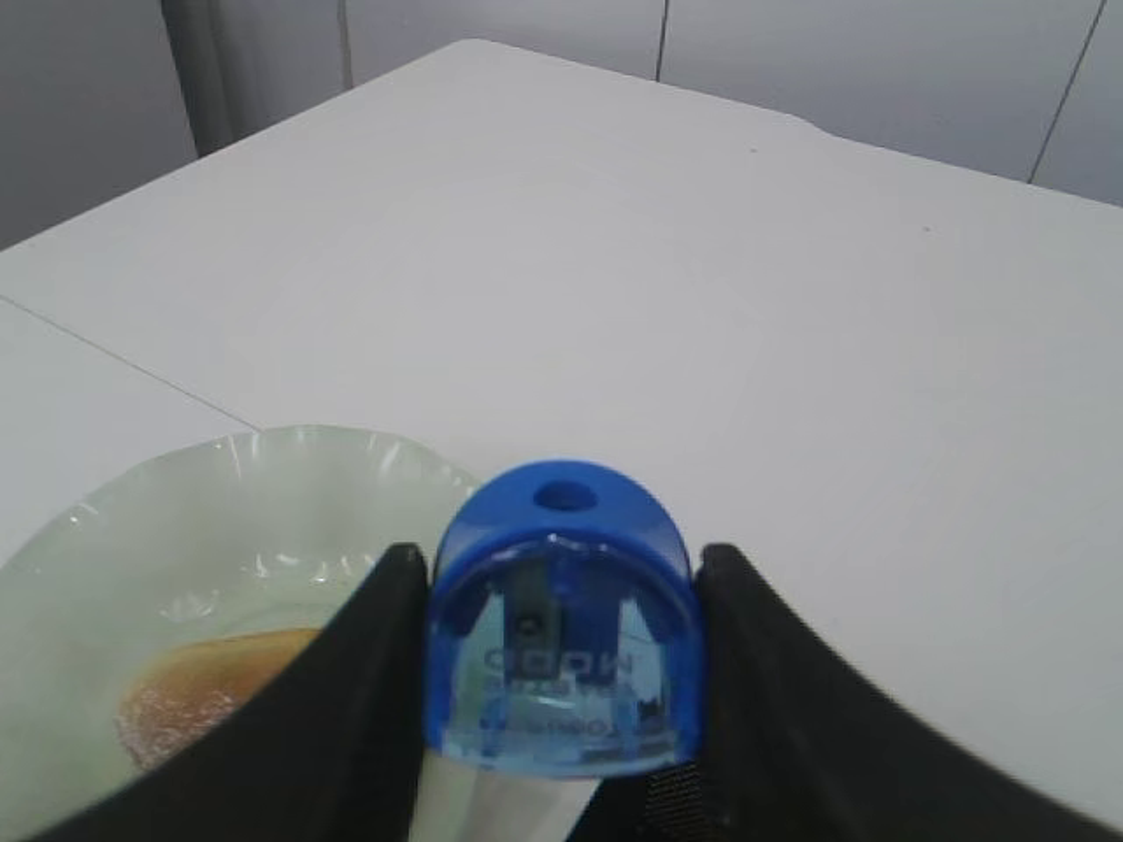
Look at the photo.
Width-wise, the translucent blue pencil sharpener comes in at 33 millimetres.
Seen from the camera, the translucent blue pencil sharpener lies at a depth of 106 millimetres.
